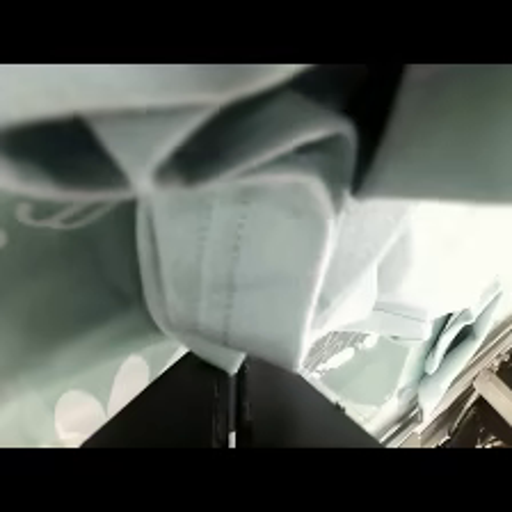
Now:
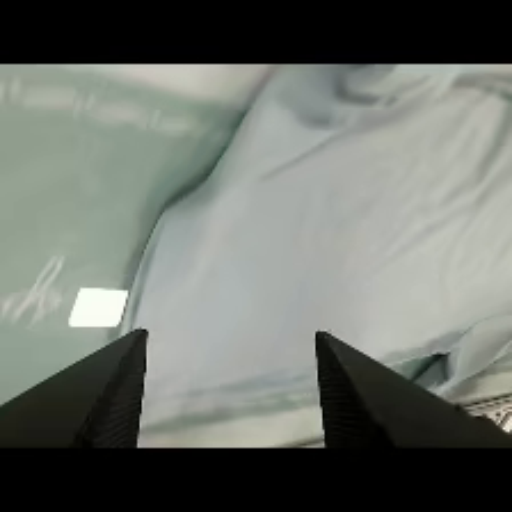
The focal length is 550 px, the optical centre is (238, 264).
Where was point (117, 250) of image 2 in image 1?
out of view
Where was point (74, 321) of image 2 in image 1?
out of view
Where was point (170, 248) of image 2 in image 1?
out of view
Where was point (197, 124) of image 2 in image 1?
out of view
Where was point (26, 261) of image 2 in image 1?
out of view
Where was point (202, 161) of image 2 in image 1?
out of view
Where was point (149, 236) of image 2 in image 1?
out of view
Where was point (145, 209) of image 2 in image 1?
out of view
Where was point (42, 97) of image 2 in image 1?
out of view
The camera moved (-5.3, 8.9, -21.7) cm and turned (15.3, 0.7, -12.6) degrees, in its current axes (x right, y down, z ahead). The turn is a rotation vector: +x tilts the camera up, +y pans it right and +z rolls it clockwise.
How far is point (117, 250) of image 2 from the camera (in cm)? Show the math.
In image 1: out of view, so can't triangulate
Depth ~ 31.1 cm
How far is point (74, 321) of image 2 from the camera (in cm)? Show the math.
In image 1: out of view, so can't triangulate
Depth ~ 32.0 cm
